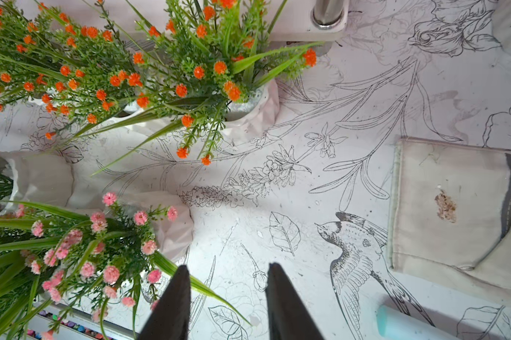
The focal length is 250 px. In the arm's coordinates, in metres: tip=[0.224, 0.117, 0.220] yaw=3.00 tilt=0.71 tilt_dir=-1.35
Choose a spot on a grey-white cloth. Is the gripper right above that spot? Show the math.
Grey-white cloth: pixel (478, 213)
Going straight down, the gripper lands at: (279, 219)
Error right in the picture ~ 0.191 m
Error up in the picture ~ 0.013 m
Picture right, in the arm's axes = (cos(yaw), sin(yaw)) = (cos(3.00), sin(3.00)) = (-0.990, 0.141)
Picture up, in the arm's axes = (-sin(yaw), cos(yaw)) = (-0.141, -0.990)
Move = error right * picture right + error up * picture up = 0.191 * (-0.990, 0.141) + 0.013 * (-0.141, -0.990) = (-0.191, 0.014) m
Target = tip + move = (0.224, 0.117) + (-0.191, 0.014) = (0.033, 0.131) m
Length of the move = sqrt((-0.191)**2 + 0.014**2) = 0.192 m
Lined up (within 0.02 m)? 0.192 >= 0.02, so no
